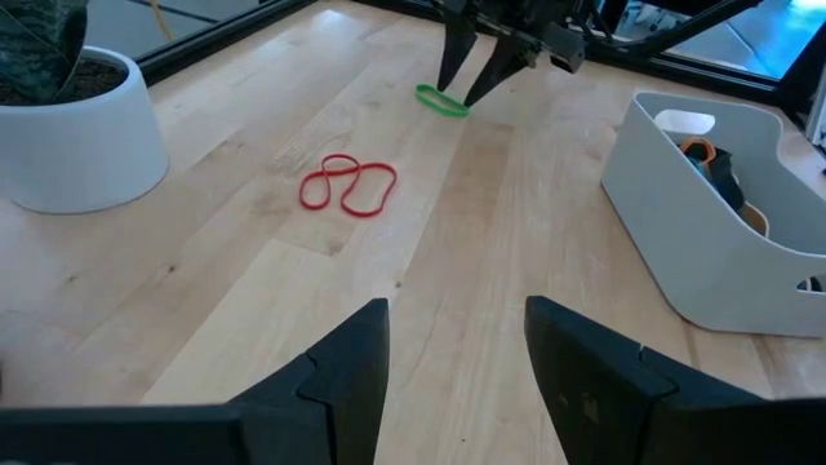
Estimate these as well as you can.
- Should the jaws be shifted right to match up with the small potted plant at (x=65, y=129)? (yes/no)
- no
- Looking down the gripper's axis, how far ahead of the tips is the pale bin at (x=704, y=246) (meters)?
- 0.140 meters
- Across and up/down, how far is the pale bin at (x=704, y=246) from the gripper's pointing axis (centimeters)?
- right 16.5 centimeters; down 3.6 centimeters
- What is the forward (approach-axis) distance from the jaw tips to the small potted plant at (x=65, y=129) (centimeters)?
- 14.4 centimeters
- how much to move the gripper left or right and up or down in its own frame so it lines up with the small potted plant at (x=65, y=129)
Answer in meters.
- left 0.210 meters; up 0.032 meters
